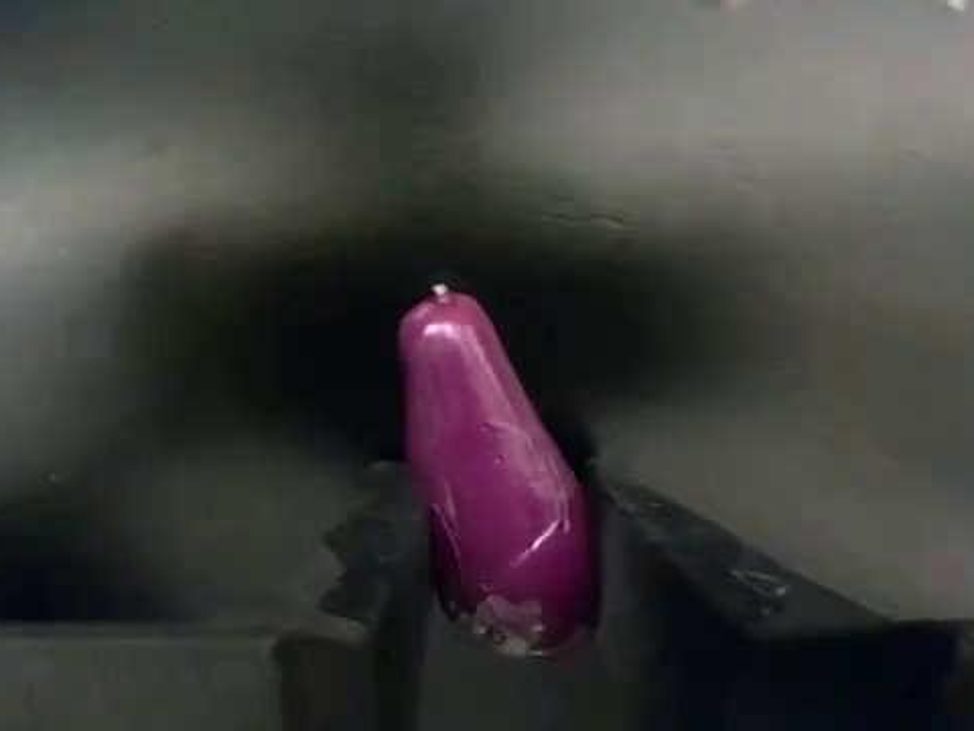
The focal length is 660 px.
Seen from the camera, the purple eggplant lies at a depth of 9.0 cm.
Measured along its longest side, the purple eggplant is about 5.2 cm.
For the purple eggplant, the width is 2.1 cm.
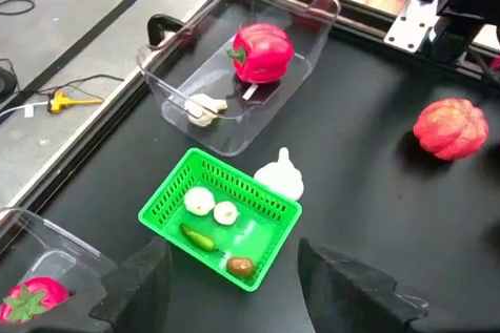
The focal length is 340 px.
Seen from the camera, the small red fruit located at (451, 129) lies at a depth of 41.3 cm.
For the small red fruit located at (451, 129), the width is 7.8 cm.
